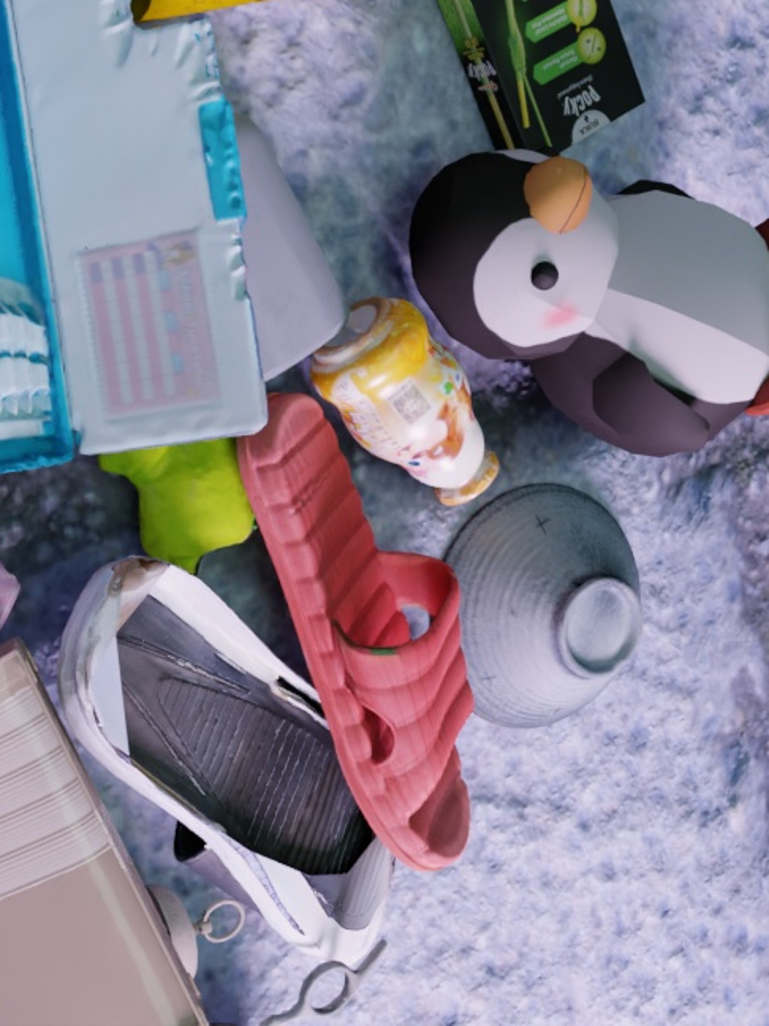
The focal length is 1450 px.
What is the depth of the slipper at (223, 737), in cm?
68.0
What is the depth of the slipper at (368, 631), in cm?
70.0
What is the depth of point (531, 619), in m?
0.743
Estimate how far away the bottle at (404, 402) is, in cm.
71.3
